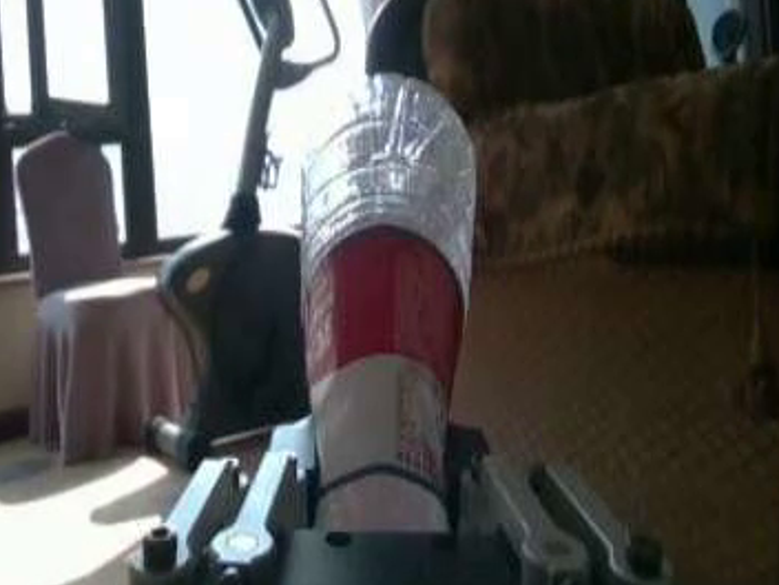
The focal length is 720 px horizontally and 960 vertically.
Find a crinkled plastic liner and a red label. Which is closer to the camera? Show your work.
Crinkled plastic liner: at (397, 165), depth ≈ 21.8 cm
Red label: at (381, 298), depth ≈ 18.9 cm
Compare the depths: 18.9 < 21.8
Answer: red label
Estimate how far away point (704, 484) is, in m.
1.093
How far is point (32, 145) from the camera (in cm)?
294.5
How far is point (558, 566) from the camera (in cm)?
11.6
